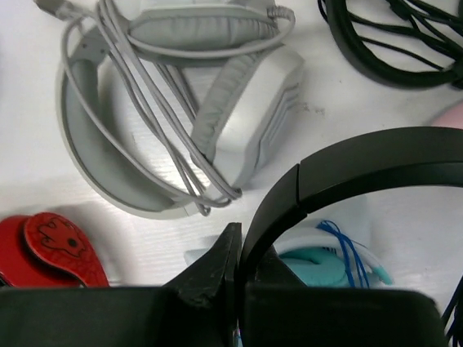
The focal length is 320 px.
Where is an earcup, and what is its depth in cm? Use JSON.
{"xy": [234, 76], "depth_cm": 21.0}
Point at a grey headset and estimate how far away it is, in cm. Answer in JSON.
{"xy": [246, 109], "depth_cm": 21.2}
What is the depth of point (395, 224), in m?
0.315
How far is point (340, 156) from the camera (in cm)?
8.3
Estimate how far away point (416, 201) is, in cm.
31.2
